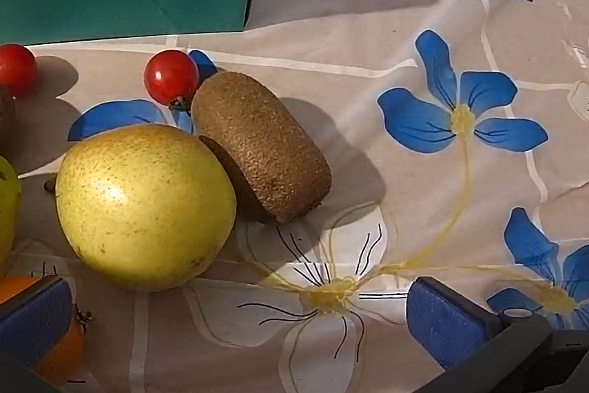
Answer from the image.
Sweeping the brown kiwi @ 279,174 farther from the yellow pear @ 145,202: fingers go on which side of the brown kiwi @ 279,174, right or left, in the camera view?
left

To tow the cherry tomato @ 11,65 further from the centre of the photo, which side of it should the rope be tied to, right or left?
left

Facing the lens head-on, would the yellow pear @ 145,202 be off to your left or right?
right

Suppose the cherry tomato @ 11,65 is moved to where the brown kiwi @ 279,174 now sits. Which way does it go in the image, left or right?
right

